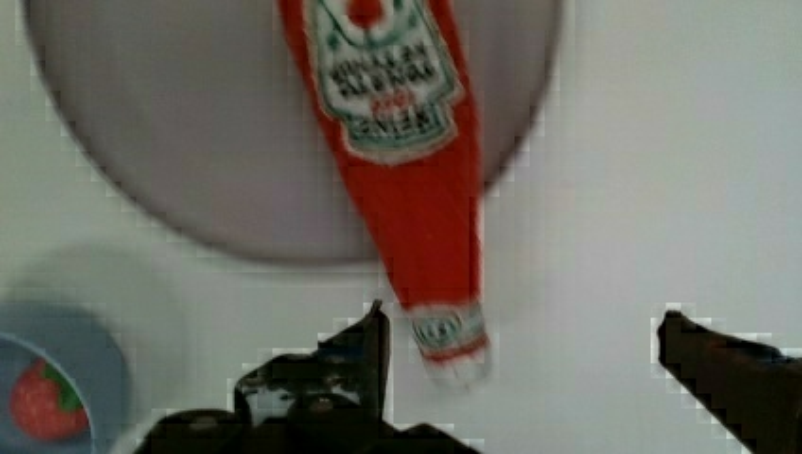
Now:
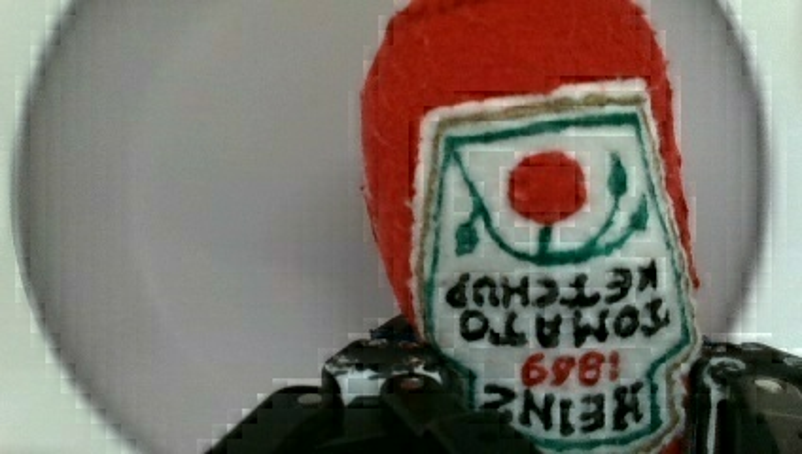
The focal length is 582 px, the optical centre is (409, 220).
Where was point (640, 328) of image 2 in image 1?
moved
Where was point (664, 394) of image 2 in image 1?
moved
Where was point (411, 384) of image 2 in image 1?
on the gripper
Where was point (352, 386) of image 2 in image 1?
moved
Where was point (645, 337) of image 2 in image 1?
moved
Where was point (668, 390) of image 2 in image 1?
moved
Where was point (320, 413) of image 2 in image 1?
on the gripper
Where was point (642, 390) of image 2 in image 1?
moved
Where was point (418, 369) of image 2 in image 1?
on the gripper
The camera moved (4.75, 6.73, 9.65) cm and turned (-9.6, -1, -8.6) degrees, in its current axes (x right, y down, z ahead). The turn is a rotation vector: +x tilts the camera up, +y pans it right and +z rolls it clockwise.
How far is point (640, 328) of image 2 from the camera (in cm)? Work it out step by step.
Same point in image 1: it moved, so can't triangulate
Depth by eye ≈ 11.8 cm
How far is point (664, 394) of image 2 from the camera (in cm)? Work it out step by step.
Same point in image 1: it moved, so can't triangulate
Depth by eye ≈ 11.9 cm
